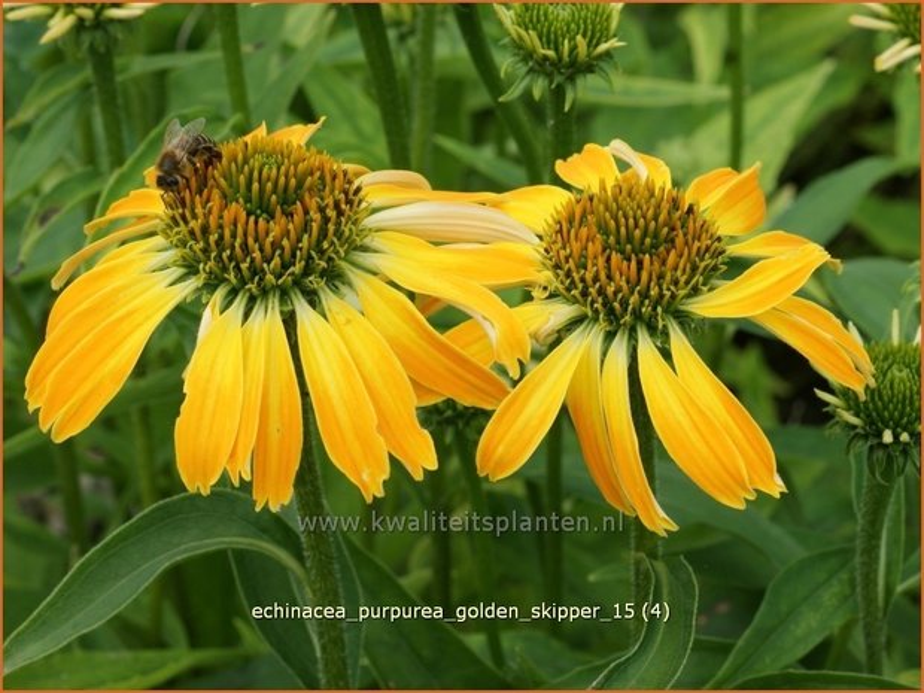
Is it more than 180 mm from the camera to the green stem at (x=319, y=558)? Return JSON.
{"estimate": true}
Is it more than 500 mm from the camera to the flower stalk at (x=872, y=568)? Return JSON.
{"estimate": false}
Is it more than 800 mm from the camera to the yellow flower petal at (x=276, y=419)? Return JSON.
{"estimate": false}
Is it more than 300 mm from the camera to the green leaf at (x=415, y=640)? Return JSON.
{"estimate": true}
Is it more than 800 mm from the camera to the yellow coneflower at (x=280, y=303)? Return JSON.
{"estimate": false}
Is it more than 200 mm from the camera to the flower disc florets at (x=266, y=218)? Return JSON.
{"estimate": true}
